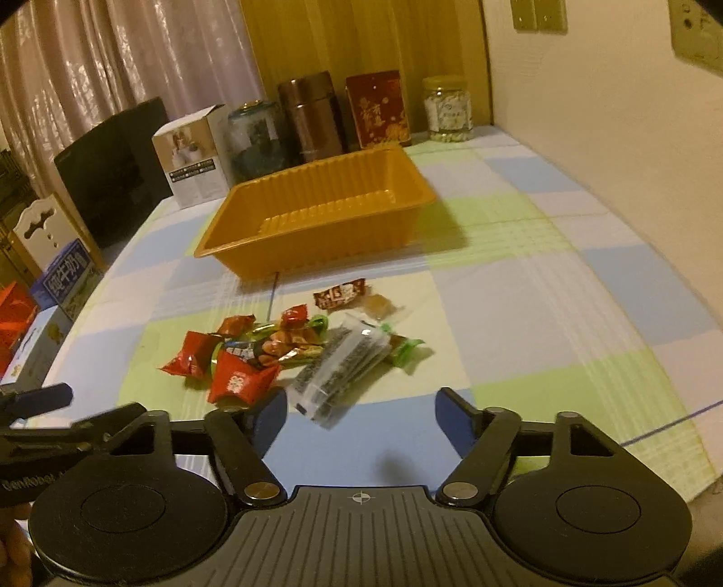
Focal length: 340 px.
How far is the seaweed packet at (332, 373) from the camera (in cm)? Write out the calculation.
Actual size ≈ 8.7 cm
Endpoints: (300, 412), (375, 325)
Apparent size = √((375 − 300)² + (412 − 325)²) = 115 px
Depth = focal length × actual size ÷ apparent size = 340 × 8.7 ÷ 115 = 25.7 cm
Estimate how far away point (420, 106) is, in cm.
65.2
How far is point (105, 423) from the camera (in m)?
0.128
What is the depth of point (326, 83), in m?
0.541
